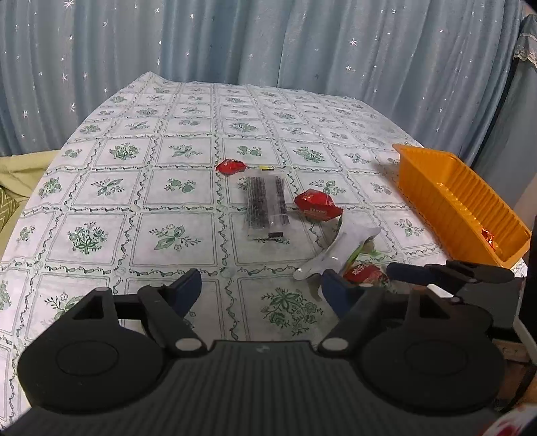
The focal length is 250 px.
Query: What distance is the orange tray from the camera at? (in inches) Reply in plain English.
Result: Looks like 16.0 inches.
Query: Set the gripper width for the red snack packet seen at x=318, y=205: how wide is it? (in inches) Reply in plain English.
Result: 1.6 inches wide.
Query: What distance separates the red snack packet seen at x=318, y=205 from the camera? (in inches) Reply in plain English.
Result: Its depth is about 10.2 inches.
